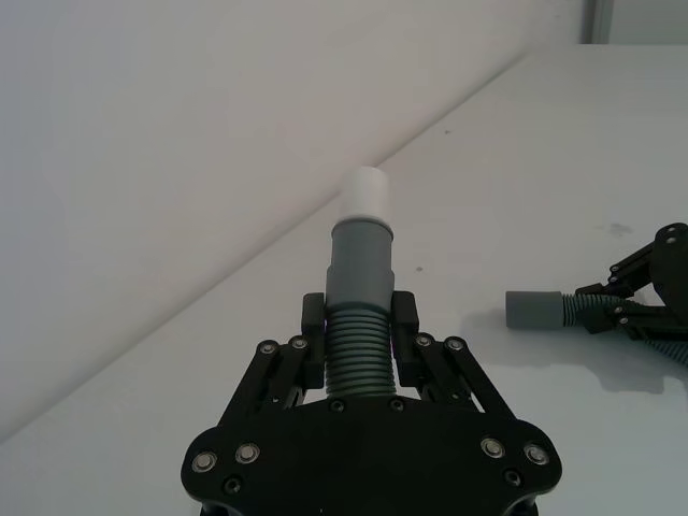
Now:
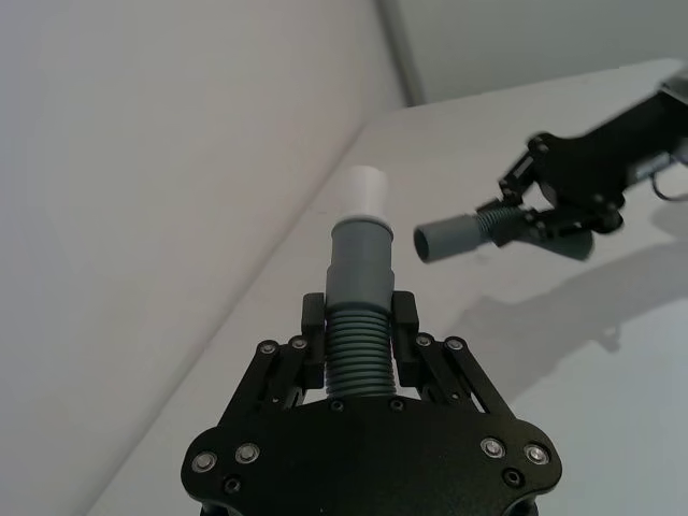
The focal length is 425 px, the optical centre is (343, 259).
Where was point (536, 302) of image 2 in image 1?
hidden
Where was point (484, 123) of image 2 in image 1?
[676, 78]
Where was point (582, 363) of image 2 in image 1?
out of view
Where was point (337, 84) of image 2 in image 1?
out of view
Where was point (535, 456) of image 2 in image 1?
on the gripper
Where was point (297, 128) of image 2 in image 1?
[451, 34]
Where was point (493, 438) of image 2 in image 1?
on the gripper
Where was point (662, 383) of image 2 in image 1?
out of view
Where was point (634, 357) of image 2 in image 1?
out of view
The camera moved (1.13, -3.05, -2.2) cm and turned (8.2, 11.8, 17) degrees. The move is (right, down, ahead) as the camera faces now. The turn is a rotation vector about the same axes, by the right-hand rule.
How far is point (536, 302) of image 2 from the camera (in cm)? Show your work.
Same point in image 1: hidden, so can't triangulate
Estimated depth ≈ 35.0 cm
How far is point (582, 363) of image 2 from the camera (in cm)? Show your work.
Same point in image 1: out of view, so can't triangulate
Estimated depth ≈ 29.2 cm
